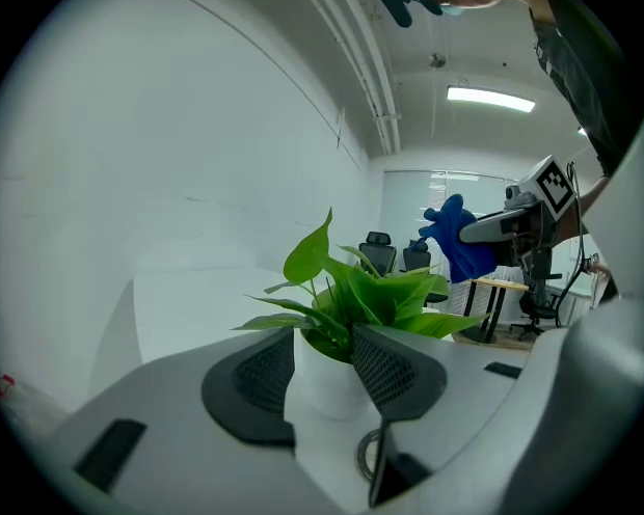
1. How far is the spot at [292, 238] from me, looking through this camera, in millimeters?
Looks like 1080mm.
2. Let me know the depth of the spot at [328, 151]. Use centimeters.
128.2cm or so.
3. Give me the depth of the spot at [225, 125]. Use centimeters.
Somewhere near 53.6cm.
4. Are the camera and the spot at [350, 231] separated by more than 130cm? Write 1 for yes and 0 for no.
1
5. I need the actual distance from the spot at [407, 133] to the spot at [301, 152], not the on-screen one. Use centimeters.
~221.3cm
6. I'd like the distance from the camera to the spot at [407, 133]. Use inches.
It's 77.2in away.
